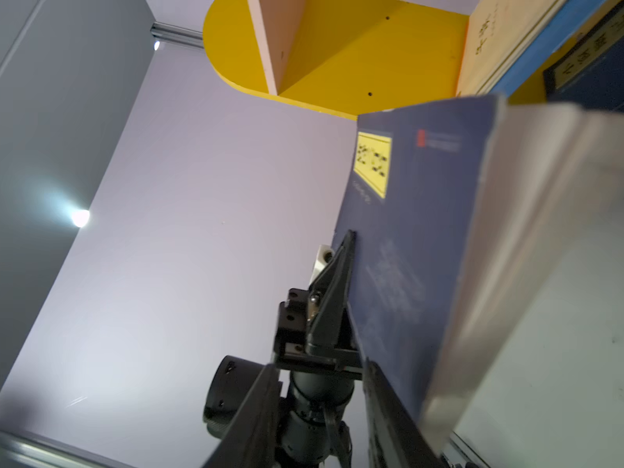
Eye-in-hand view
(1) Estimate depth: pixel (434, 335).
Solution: around 4 inches
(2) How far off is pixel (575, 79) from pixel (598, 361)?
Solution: around 12 inches
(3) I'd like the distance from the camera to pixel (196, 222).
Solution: around 27 inches
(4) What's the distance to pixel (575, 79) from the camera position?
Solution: around 12 inches
